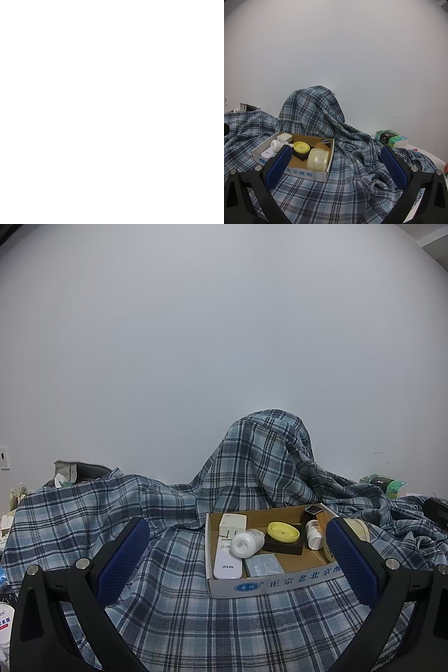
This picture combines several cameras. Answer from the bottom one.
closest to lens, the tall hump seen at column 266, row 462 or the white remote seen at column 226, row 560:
white remote
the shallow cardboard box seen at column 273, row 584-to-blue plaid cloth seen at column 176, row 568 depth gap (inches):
2
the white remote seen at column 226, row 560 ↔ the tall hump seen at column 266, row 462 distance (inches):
7
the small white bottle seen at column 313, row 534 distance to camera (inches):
12
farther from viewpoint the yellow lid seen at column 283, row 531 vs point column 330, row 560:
yellow lid seen at column 283, row 531
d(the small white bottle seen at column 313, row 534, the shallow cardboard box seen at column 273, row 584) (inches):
5
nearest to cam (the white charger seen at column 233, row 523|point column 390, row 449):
white charger seen at column 233, row 523
